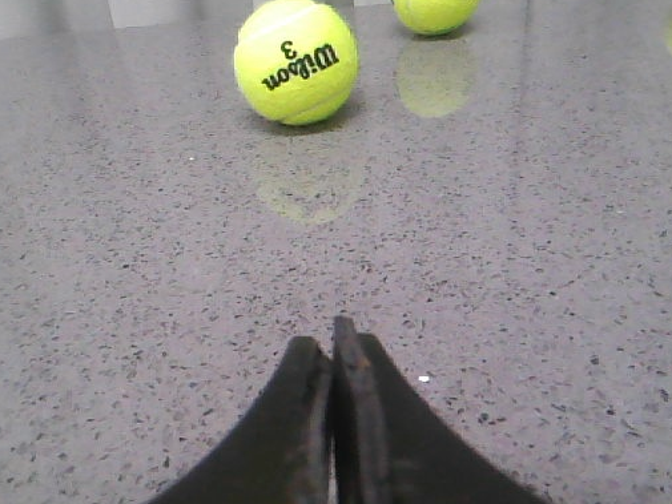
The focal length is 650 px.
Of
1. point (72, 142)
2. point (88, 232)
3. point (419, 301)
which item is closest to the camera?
point (419, 301)

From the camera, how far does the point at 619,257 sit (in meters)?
0.23

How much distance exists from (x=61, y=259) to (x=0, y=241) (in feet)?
0.13

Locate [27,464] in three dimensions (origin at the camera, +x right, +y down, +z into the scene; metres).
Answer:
(-0.084, 0.058, 0.179)

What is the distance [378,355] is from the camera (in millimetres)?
107

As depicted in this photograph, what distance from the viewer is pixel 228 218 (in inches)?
11.18

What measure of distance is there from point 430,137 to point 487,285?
0.13m

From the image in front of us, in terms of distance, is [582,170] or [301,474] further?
[582,170]

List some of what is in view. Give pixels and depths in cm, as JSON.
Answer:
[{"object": "Wilson ball", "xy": [297, 60], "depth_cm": 32.8}]

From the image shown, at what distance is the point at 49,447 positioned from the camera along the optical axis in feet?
0.60

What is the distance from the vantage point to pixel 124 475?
0.570 feet

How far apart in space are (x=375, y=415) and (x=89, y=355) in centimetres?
15.4

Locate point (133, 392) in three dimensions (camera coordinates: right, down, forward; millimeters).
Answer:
(-61, 42, 199)

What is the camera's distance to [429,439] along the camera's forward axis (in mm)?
82

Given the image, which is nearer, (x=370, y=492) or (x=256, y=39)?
(x=370, y=492)

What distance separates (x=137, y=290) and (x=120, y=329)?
2.2 centimetres

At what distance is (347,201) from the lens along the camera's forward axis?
0.941 ft

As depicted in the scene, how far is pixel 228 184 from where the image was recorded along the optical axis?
0.31m
